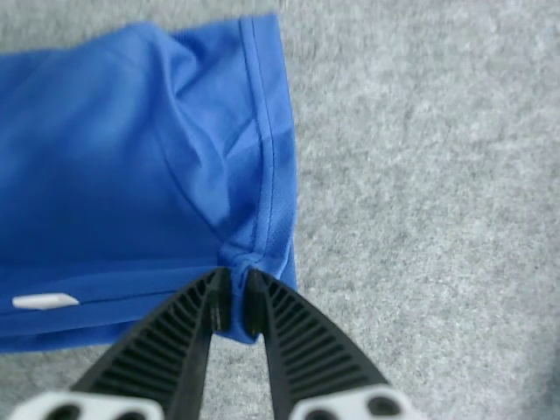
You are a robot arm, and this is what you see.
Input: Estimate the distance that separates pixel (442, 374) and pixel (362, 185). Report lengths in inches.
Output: About 3.9 in apart.
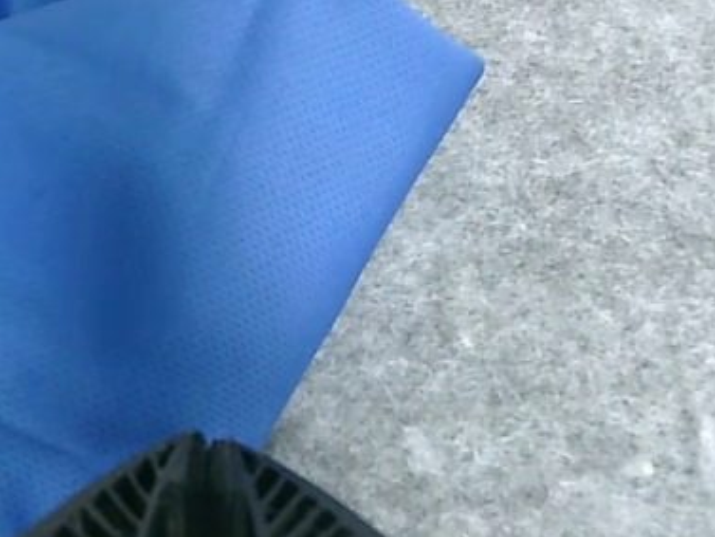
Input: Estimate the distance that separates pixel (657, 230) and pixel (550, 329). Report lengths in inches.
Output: About 1.3 in apart.
